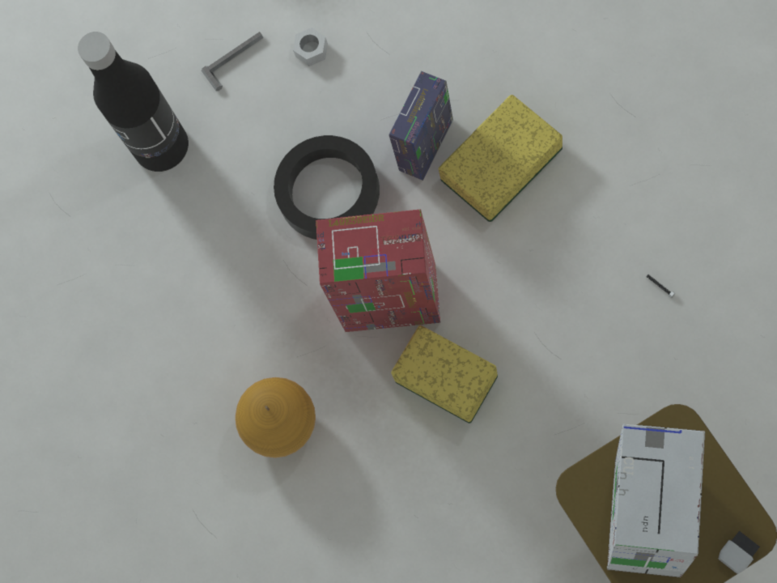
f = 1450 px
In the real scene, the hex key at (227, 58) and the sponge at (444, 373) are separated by 0.43 m, point to point.
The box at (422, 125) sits 1.40 m from the camera.
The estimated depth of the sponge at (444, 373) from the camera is 1.38 m.
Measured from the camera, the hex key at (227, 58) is 1.54 m away.
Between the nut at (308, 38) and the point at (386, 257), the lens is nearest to the point at (386, 257).
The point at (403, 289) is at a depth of 1.32 m.
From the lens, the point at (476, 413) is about 1.40 m away.
